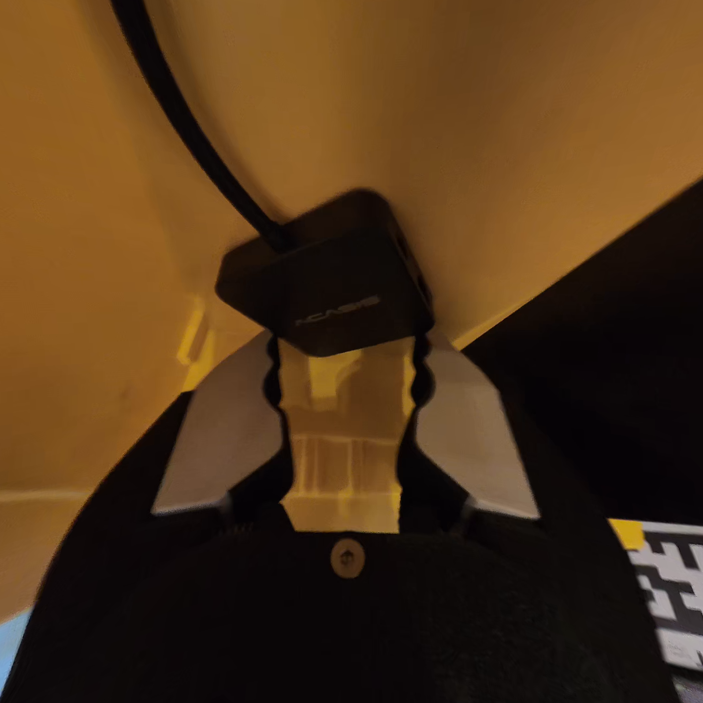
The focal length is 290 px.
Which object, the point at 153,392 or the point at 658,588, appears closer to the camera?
the point at 153,392

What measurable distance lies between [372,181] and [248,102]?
0.031m

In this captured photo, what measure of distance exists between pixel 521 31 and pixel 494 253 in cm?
5.4

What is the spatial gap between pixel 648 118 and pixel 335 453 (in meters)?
0.149

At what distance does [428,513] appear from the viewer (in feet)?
0.195

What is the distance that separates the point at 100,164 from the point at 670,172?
13.1cm

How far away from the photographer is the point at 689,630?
19.84 inches

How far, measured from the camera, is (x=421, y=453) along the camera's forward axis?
72 millimetres

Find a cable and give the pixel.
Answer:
(178, 114)

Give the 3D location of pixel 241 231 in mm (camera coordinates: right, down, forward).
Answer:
(-35, -38, 93)

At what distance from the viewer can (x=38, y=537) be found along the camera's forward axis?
0.065 meters

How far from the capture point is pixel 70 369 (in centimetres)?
6.6

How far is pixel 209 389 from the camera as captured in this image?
0.296 feet

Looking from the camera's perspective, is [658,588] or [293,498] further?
[658,588]

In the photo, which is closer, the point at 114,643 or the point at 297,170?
the point at 114,643

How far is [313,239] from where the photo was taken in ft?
0.252

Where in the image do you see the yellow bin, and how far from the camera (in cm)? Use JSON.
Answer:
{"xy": [418, 95], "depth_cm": 5.9}

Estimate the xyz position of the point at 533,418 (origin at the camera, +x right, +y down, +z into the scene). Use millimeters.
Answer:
(65, 24, 105)

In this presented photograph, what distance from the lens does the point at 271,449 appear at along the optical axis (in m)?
0.072
